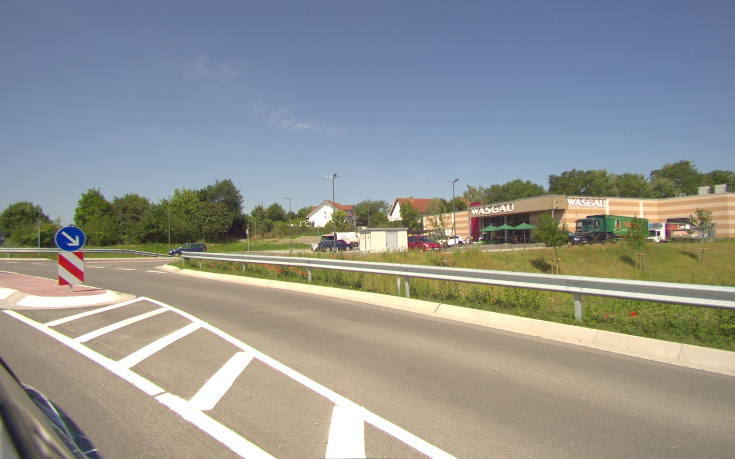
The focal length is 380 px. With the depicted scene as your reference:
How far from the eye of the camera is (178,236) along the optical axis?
72558 millimetres

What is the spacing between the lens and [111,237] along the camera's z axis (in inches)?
2556

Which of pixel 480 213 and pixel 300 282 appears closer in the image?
pixel 300 282

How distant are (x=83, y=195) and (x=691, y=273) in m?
94.0

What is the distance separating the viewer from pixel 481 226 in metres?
69.4

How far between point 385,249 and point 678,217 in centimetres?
5567

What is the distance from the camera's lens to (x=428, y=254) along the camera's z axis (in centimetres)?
2763

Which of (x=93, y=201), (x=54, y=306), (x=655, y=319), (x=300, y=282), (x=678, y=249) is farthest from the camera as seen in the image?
(x=93, y=201)

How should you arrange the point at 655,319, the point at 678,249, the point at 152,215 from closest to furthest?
the point at 655,319
the point at 678,249
the point at 152,215

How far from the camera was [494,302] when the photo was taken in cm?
2141

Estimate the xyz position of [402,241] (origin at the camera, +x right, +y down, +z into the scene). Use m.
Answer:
(3.20, 1.06, 30.35)

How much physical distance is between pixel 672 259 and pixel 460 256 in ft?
77.4

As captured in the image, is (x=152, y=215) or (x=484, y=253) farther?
(x=152, y=215)

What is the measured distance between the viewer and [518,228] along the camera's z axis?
55.3m

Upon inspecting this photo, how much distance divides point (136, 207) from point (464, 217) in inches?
2629

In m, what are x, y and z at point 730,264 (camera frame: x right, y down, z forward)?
(36.25, 3.46, 37.54)

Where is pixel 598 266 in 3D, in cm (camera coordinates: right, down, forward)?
(1999, 313, 3218)

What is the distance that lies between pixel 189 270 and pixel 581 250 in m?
32.6

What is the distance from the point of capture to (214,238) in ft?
251

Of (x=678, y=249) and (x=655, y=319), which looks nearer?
(x=655, y=319)

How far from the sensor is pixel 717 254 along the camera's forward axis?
39.8 metres

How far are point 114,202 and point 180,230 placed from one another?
2033cm

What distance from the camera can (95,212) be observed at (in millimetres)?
73268
